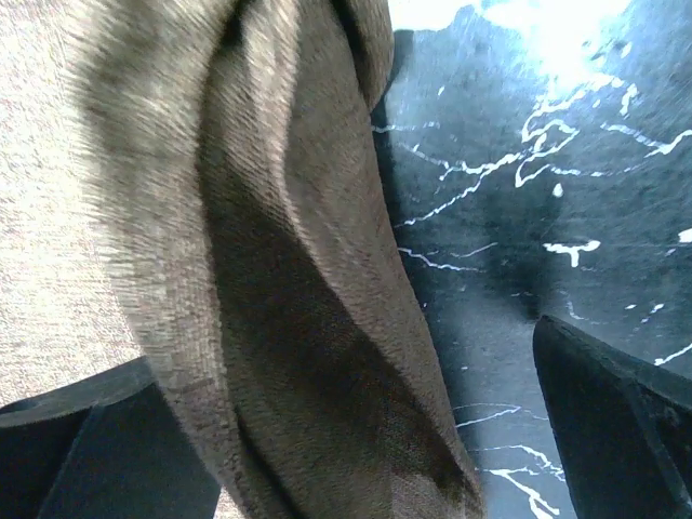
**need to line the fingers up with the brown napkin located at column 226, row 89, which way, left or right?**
left

